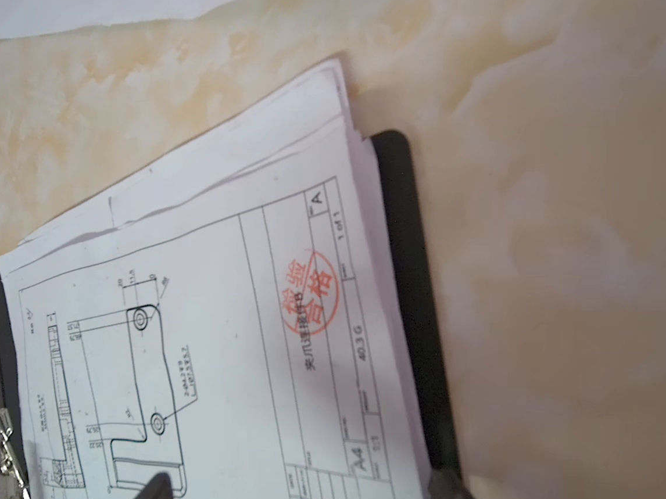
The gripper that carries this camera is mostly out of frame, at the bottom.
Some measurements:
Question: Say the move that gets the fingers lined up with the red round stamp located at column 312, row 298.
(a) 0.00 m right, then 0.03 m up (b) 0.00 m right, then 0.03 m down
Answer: a

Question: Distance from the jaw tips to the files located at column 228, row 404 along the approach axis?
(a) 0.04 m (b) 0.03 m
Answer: a

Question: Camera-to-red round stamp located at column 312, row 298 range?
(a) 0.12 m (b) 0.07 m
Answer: a

